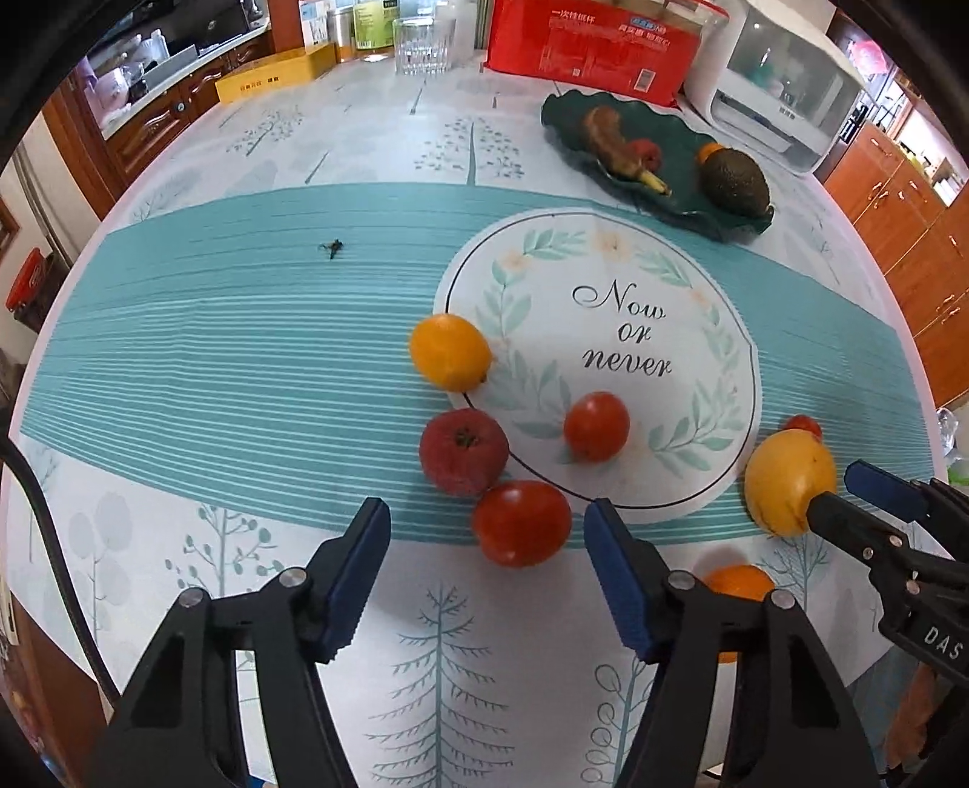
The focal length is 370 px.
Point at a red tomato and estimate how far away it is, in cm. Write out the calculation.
Location: (521, 522)
Edge pixels: (479, 543), (567, 501)
Span in the image = sqrt((567 - 479)**2 + (543 - 501)**2) = 98 px
True span ~ 3.5 cm
Distance = focal length * true span / span in the image = 370 * 3.5 / 98 = 13.2 cm
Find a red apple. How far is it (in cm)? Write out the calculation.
Location: (464, 451)
Edge pixels: (449, 494), (477, 409)
Span in the image = sqrt((477 - 449)**2 + (494 - 409)**2) = 89 px
True span ~ 3.3 cm
Distance = focal length * true span / span in the image = 370 * 3.3 / 89 = 13.7 cm
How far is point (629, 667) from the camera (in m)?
0.13
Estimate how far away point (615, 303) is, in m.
0.20
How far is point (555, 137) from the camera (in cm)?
26.9
